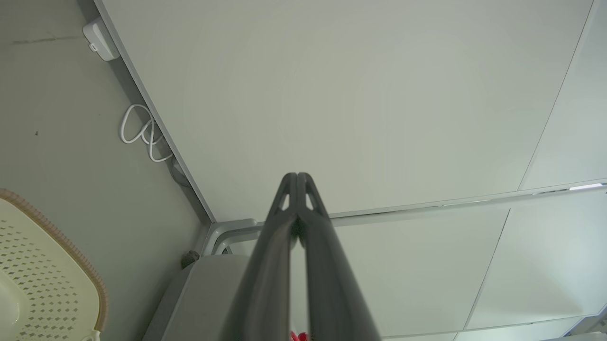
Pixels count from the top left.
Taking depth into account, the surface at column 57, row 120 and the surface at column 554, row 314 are 101 inches apart.
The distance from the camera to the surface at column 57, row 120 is 19 inches.
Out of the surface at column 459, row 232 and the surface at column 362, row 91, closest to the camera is the surface at column 362, row 91.
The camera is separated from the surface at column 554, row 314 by 54 inches.
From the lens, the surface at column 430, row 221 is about 37 inches away.
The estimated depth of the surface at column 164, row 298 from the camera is 25 inches.
